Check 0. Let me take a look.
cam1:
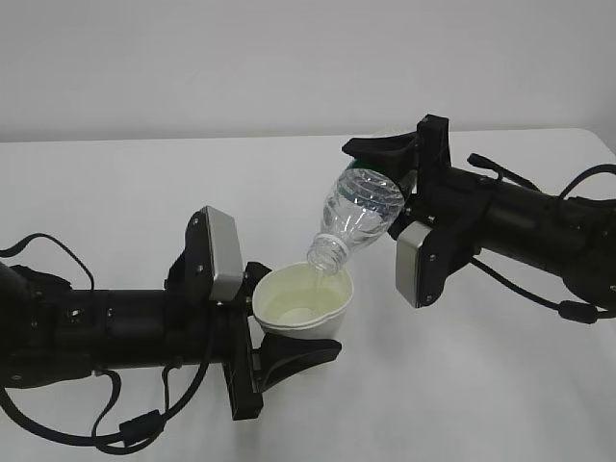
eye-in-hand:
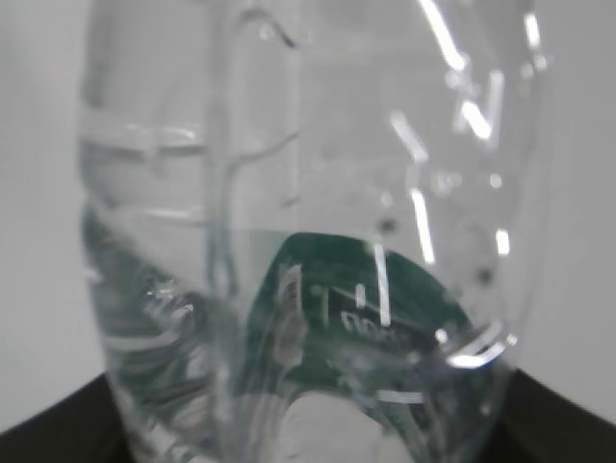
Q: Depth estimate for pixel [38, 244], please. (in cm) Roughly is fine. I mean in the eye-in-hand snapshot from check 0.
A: about 33 cm
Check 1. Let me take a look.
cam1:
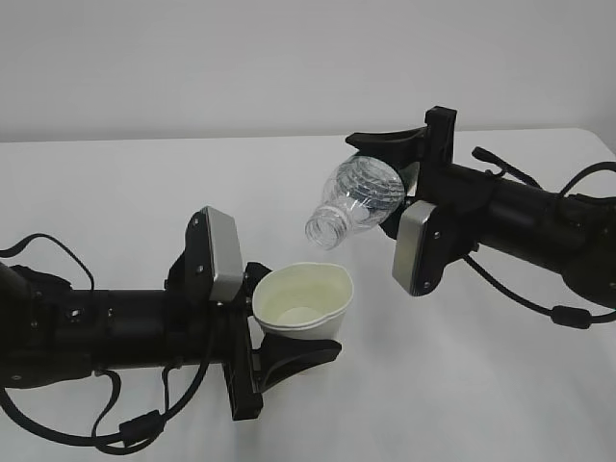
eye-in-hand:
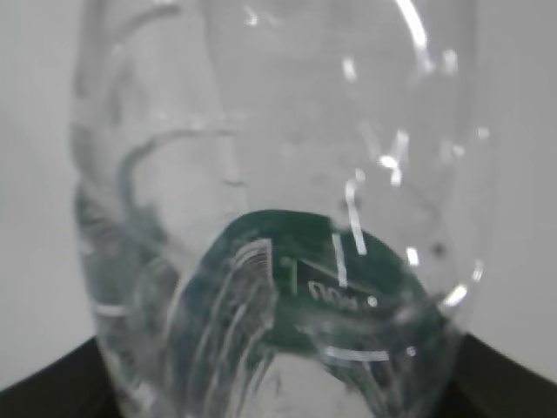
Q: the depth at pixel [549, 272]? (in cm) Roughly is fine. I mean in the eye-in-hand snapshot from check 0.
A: about 28 cm
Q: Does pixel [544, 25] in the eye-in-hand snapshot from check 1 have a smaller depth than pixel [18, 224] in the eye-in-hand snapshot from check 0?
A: yes
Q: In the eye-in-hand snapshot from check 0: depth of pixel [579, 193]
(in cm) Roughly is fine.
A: about 27 cm
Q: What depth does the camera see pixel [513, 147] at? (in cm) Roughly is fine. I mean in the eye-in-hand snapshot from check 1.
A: about 28 cm
